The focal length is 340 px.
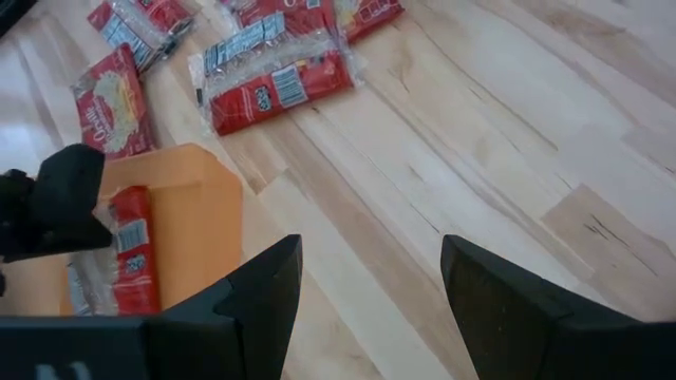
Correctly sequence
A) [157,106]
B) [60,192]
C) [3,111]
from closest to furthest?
[60,192]
[157,106]
[3,111]

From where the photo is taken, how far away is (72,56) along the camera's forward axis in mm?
498

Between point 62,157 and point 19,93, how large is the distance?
38.3 centimetres

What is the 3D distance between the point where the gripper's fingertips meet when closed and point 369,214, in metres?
0.199

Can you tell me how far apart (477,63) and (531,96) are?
5.6cm

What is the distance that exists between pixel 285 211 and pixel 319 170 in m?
0.051

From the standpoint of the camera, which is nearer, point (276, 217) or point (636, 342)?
point (636, 342)

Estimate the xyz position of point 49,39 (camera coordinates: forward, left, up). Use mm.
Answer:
(526, 454, 238)

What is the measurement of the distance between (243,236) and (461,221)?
0.671 feet

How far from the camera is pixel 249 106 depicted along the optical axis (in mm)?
354

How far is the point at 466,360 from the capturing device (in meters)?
0.257

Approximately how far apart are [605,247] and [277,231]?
268 millimetres

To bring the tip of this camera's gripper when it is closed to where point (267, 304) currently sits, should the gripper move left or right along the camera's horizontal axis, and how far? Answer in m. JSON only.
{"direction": "left", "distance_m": 0.026}

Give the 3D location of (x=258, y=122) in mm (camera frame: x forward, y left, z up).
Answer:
(367, 90, 75)

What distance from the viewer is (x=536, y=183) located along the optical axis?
274 mm

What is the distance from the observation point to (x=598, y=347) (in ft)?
0.166

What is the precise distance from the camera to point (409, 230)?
294mm

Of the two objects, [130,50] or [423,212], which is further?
[130,50]

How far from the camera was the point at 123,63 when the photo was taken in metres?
0.423

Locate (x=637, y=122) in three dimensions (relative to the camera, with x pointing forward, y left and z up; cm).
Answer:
(26.3, -22.9, 5.5)

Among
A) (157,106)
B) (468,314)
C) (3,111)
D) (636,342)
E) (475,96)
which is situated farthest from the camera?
(3,111)

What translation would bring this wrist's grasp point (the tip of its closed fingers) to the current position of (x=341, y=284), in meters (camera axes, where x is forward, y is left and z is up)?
(0.190, 0.011, -0.061)

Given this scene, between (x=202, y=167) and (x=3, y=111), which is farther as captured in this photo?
(x=3, y=111)

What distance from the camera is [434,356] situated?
0.867ft

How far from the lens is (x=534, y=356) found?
0.064m

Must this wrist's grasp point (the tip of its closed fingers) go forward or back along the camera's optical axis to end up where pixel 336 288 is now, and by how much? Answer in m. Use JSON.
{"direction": "forward", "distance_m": 0.190}

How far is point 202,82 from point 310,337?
0.958ft
